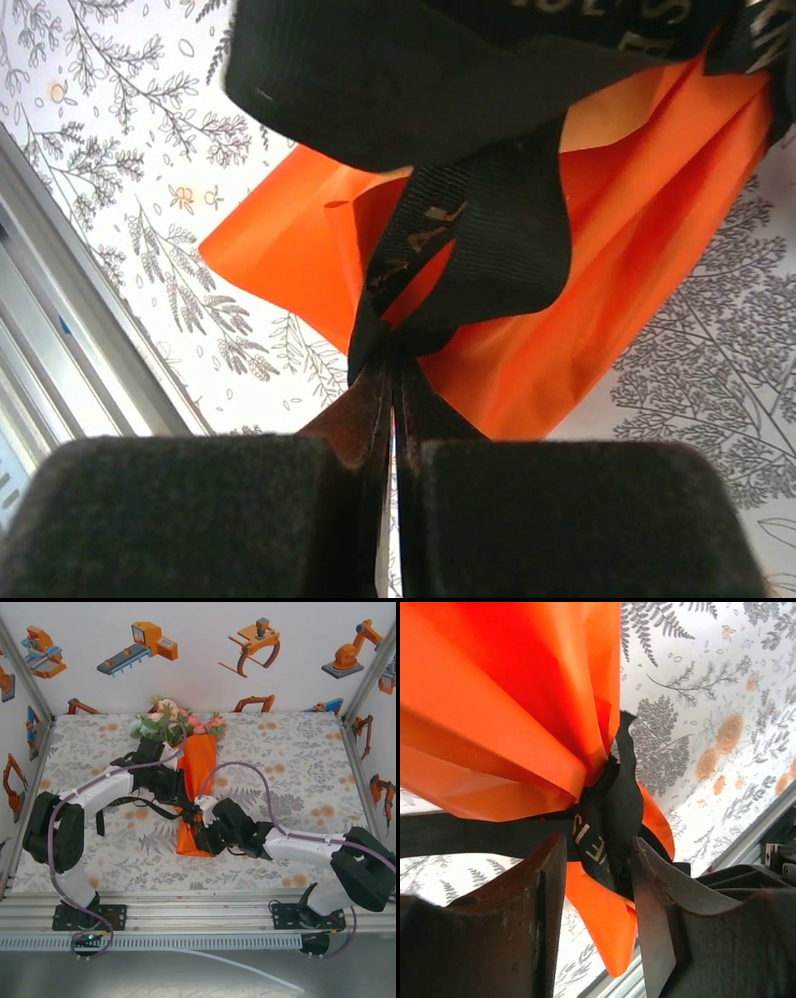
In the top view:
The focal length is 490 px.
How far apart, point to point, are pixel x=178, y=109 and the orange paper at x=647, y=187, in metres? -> 0.203 metres
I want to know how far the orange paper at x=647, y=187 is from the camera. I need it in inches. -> 4.6 inches
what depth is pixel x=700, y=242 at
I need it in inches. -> 5.1 inches
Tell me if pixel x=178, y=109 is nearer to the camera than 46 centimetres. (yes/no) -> yes
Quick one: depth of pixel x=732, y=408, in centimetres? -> 16.0 centimetres
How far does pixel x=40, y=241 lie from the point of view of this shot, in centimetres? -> 25.9 centimetres
